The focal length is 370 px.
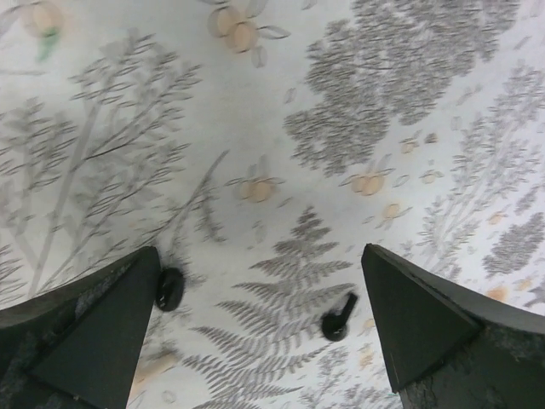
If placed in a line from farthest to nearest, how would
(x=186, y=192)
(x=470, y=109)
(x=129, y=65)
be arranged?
(x=470, y=109) → (x=186, y=192) → (x=129, y=65)

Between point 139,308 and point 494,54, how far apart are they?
18.9cm

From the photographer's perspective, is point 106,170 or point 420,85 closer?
point 106,170

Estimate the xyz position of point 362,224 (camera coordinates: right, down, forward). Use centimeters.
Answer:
(4.7, 1.0, 19.4)

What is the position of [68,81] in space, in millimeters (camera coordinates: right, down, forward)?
(-61, -37, 108)

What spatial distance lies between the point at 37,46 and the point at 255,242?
0.109 metres

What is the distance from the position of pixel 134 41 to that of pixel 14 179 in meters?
0.058

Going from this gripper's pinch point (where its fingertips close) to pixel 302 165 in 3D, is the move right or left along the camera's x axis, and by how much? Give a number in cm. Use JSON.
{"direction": "right", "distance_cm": 1.8}

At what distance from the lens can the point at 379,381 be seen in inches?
11.58

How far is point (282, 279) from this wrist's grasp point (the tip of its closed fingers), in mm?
45

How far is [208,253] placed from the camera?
0.162 meters

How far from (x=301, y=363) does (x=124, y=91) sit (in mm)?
193

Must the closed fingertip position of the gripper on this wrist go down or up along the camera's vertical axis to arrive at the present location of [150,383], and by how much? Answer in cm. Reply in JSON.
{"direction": "down", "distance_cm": 7.3}

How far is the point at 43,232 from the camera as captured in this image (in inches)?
4.99

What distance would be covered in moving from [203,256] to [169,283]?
0.018 m

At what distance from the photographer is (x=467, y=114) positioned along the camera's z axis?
18.6 centimetres

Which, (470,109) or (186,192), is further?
(470,109)

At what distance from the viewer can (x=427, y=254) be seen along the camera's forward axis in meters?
0.233

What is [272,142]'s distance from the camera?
14.8cm

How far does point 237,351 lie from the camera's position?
0.202 m

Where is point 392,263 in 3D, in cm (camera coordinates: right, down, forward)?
(3.8, 1.9, 11.9)

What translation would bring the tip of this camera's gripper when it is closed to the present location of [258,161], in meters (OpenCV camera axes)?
(0.000, -0.037, 0.000)

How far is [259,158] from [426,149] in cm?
9.0

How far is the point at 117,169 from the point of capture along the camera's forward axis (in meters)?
0.127

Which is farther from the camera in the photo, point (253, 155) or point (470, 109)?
point (470, 109)

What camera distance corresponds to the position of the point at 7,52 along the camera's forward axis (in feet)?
0.325

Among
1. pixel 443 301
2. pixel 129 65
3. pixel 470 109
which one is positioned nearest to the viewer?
pixel 443 301
